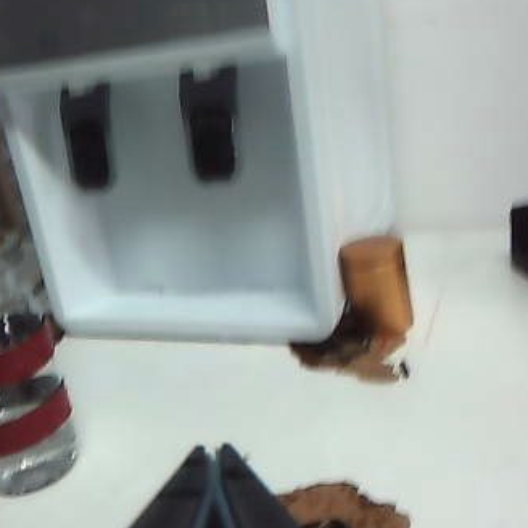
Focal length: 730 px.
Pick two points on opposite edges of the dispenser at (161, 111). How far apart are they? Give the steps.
True size ≈ 32.2 cm
Edge pixels: (2, 123), (381, 96)
Apparent size = √((381 − 2)² + (123 − 96)²) = 380 px
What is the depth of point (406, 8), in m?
0.657
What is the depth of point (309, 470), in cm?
41.4
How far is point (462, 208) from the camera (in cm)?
70.6
